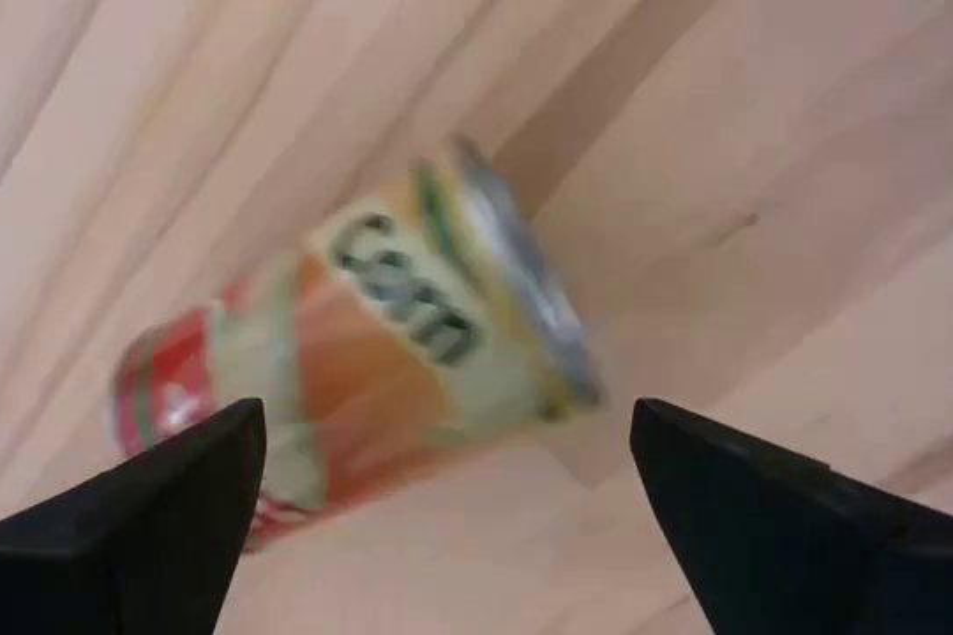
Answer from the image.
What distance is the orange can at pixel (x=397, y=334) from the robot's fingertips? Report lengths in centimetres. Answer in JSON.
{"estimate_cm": 2.0}

